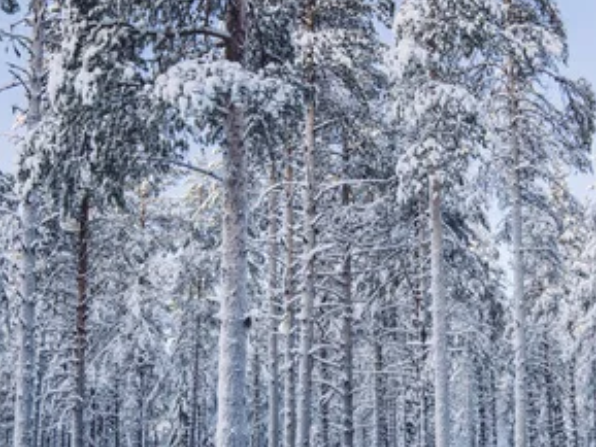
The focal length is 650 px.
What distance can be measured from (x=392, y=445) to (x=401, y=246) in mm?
31926

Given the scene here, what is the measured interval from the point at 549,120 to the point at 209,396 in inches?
968

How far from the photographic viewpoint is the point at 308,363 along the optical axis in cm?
1533

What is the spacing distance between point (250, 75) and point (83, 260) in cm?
1255

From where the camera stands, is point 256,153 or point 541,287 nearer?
point 256,153

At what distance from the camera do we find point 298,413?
16032mm

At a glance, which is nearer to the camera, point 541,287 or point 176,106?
point 176,106

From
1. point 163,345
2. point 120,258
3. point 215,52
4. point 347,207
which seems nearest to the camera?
point 215,52

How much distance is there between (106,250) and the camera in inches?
846

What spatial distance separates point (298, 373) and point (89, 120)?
9.68 metres

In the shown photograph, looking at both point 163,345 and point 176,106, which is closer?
point 176,106

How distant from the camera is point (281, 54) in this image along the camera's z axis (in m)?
9.83

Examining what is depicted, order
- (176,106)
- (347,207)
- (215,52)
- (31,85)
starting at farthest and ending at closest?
(347,207) > (31,85) > (215,52) > (176,106)

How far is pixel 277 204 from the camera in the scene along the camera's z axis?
61.2ft

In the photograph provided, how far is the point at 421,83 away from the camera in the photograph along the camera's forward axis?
48.0ft

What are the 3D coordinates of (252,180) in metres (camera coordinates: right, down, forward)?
(-1.24, -1.14, 18.05)

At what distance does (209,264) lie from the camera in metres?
24.1

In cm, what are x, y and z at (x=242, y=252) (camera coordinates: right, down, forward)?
(-70, 37, 815)

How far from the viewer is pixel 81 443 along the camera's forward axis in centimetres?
1888

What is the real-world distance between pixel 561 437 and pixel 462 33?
3374cm

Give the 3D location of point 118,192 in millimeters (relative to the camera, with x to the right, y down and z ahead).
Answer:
(-2388, -391, 8783)

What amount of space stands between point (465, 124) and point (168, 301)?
19.4m

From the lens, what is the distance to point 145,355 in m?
26.3
